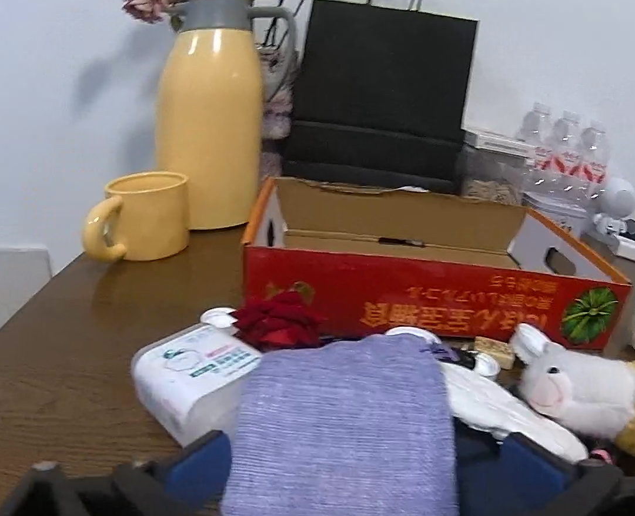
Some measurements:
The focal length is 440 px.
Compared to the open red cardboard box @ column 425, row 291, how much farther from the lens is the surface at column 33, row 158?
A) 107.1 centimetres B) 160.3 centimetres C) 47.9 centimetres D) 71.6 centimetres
C)
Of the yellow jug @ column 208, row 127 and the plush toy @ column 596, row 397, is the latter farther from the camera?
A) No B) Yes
A)
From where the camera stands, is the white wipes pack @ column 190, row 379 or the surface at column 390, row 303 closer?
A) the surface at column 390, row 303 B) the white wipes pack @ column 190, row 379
B)
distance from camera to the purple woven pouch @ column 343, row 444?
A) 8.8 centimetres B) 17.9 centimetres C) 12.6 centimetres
B)
